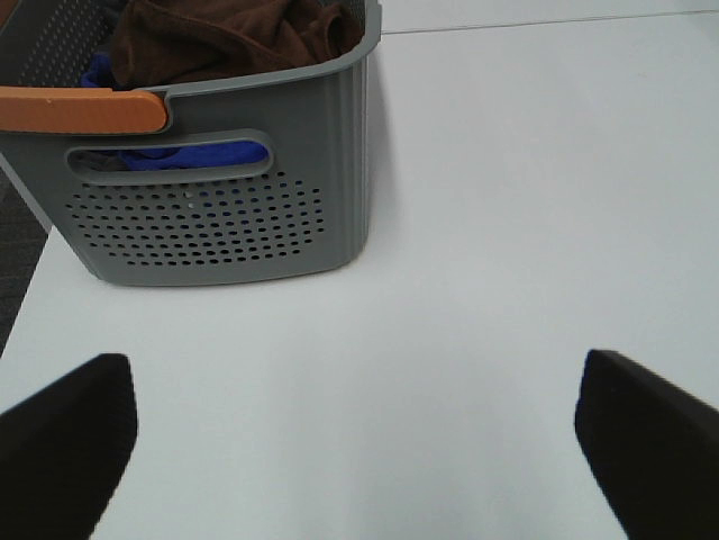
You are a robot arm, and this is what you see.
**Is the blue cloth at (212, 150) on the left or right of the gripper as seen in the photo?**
Left.

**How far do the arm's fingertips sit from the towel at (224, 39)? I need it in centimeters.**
~38.0 cm.

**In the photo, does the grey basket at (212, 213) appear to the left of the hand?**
Yes.

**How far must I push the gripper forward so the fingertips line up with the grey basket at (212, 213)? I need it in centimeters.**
~25.4 cm.

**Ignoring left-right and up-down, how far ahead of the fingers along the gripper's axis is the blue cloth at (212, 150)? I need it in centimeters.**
~23.1 cm.

